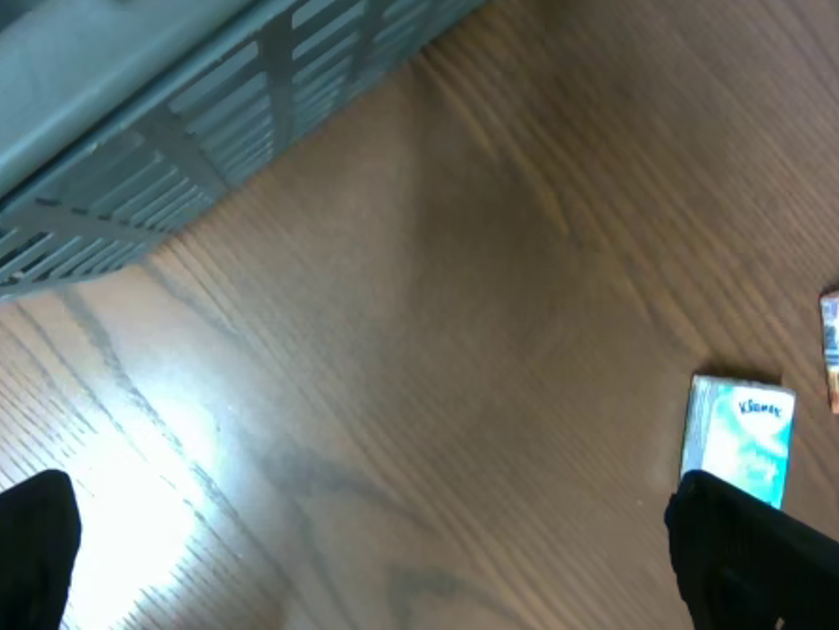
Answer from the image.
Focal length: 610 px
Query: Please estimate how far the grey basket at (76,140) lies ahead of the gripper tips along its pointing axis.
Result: Roughly 5.5 cm.
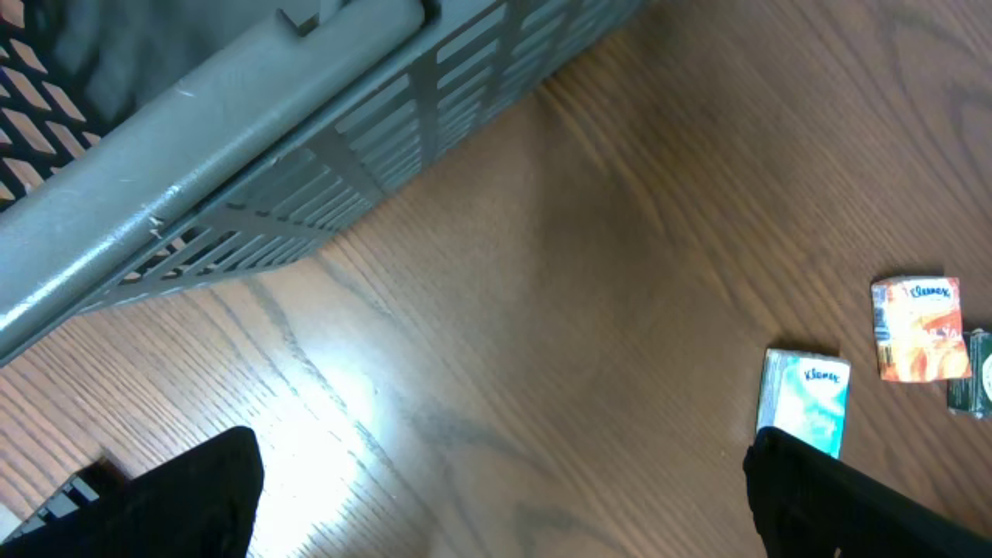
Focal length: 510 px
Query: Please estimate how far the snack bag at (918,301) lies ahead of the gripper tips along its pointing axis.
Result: Roughly 24.2 cm.
